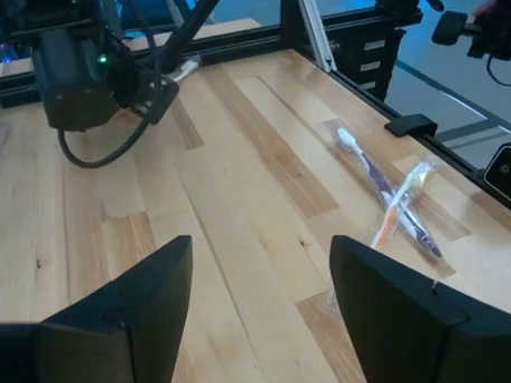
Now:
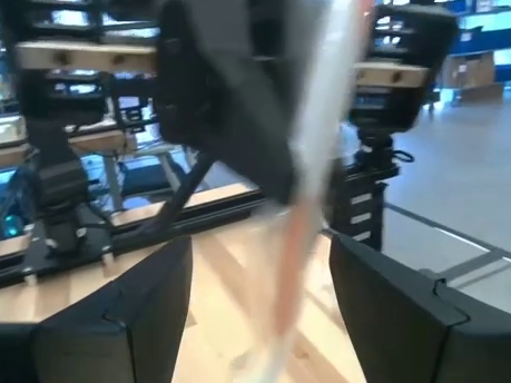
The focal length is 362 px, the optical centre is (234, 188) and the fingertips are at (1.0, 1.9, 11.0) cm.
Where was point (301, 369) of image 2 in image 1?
[293, 183]
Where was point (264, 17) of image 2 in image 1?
out of view
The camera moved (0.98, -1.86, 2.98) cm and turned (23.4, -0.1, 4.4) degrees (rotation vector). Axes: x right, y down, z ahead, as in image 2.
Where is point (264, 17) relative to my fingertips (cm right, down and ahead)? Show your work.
Match in image 1: out of view, so can't triangulate
Depth by eye: about 14.3 cm
Right of the camera = (x - centre x) * depth / focal length = (264 - 234) * 14.3 / 362 = 1.2 cm
Down from the camera = (y - centre y) * depth / focal length = (17 - 188) * 14.3 / 362 = -6.8 cm
From the fingertips = (right, down, depth) - fingertips = (1.2, -6.8, 14.3) - (1.0, 1.9, 11.0) = (0.2, -8.7, 3.3) cm
Between the fingers? no
